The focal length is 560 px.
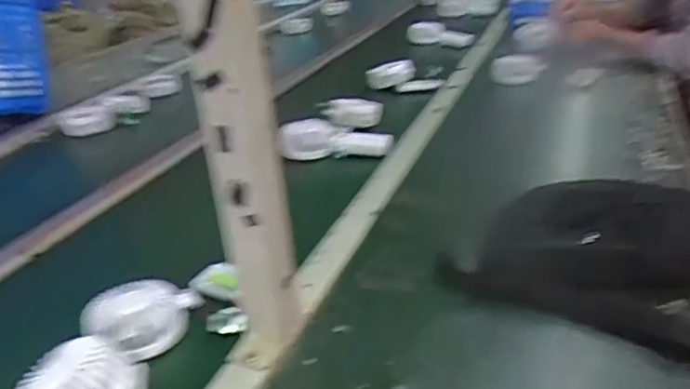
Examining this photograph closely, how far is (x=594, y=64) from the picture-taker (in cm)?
126.7

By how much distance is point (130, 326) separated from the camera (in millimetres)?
527

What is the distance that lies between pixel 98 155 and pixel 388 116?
0.625 meters

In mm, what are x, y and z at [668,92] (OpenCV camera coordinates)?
(624, -196, 1073)

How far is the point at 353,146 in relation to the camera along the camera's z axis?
3.012ft

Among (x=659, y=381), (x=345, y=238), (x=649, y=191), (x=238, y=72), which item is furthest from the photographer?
(x=345, y=238)

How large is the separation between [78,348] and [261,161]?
226 millimetres

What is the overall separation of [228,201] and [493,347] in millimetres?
275

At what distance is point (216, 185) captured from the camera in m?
0.469

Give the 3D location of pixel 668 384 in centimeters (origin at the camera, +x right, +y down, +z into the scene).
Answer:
(26.6, 15.6, 45.7)

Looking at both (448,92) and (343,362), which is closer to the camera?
(343,362)

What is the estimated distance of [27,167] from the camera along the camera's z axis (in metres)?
1.118

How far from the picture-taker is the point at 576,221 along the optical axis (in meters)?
0.587

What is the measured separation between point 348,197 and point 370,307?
1.311 ft

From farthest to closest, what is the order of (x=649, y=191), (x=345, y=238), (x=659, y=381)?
1. (x=345, y=238)
2. (x=649, y=191)
3. (x=659, y=381)

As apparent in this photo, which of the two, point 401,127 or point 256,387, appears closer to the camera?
point 256,387

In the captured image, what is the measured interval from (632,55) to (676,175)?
55.3cm

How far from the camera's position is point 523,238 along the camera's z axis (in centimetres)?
58.7

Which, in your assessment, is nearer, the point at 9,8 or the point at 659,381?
the point at 659,381

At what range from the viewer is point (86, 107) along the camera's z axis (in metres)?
1.157

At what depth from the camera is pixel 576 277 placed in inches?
22.51

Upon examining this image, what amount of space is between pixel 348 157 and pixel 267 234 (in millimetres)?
461

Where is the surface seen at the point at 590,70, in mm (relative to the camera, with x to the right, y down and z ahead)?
(556, -281, 1257)
